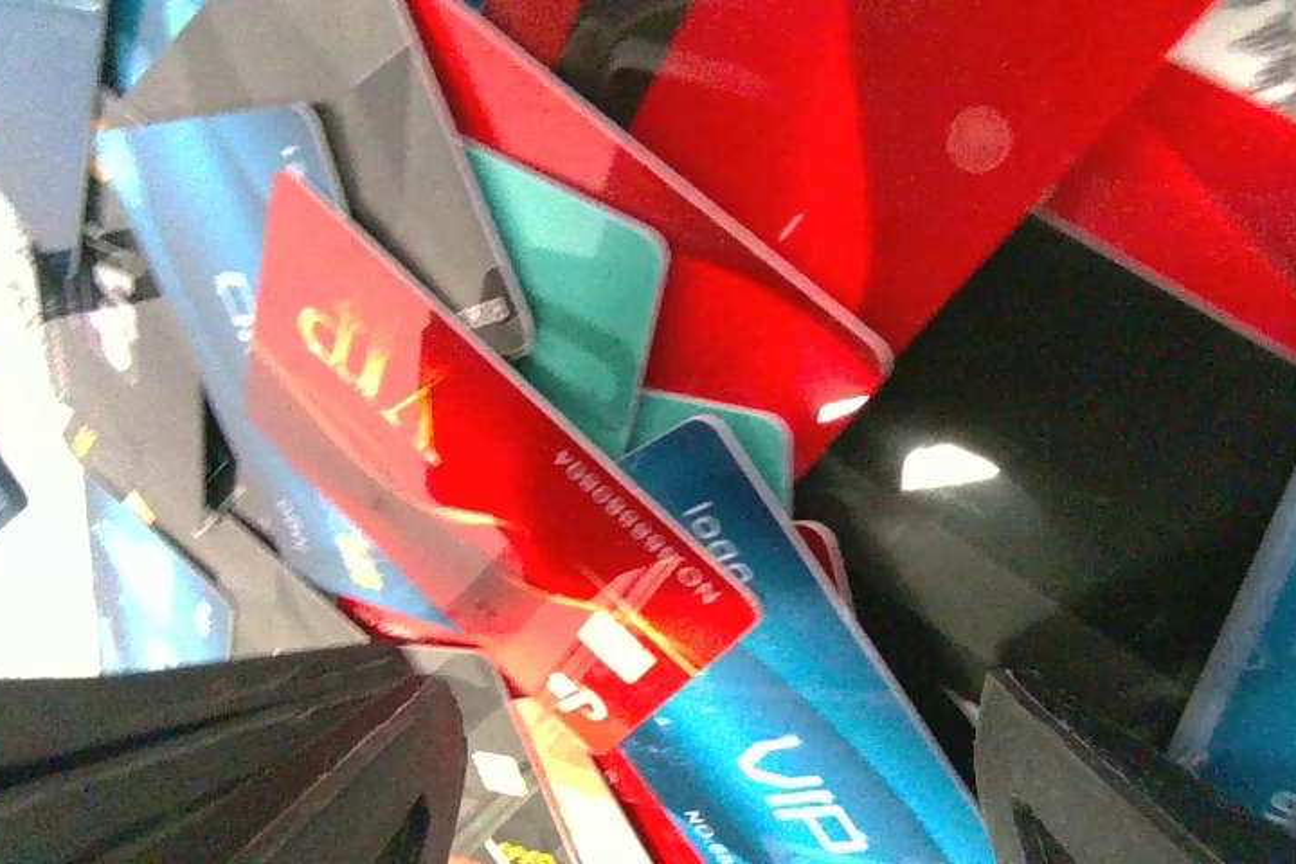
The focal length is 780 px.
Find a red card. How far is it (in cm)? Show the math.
Location: (584, 593)
Edge pixels: (261, 292), (681, 684)
Span in pixels = sqrt((681 - 261)^2 + (684 - 292)^2) = 575 px
True span ≈ 8.4 cm
Distance = focal length * true span / span in pixels = 780 * 8.4 / 575 = 11.4 cm
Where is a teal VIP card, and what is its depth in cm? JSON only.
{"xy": [589, 256], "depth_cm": 8.7}
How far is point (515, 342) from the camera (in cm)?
9.5
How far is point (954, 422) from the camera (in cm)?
8.1
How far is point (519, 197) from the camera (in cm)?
8.7
